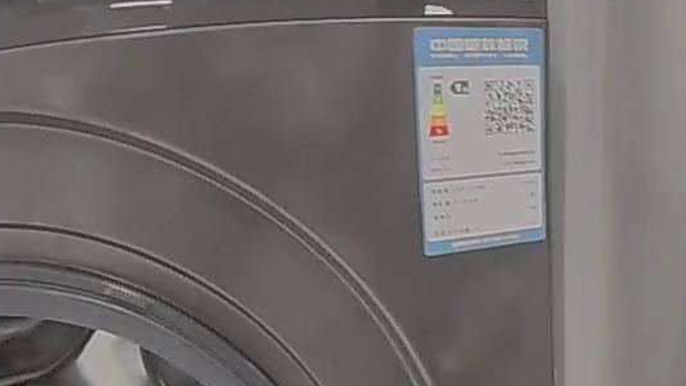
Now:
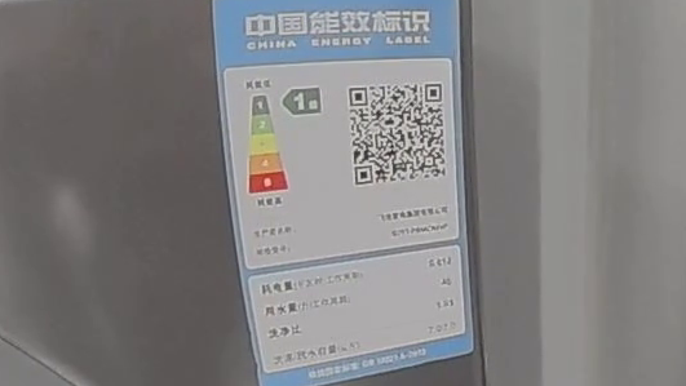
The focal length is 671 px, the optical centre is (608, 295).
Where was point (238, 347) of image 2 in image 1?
[414, 225]
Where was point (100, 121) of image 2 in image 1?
[350, 92]
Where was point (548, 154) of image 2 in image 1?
[571, 140]
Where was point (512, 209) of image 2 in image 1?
[541, 186]
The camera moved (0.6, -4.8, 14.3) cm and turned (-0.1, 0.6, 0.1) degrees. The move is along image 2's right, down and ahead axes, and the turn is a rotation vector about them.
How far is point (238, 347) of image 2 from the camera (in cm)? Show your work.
Same point in image 1: (414, 225)
Lens distortion: too large to triangulate
Estimated depth ~ 17.1 cm
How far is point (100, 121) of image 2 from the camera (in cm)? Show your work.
Same point in image 1: (350, 92)
Lens distortion: too large to triangulate
Estimated depth ~ 13.7 cm
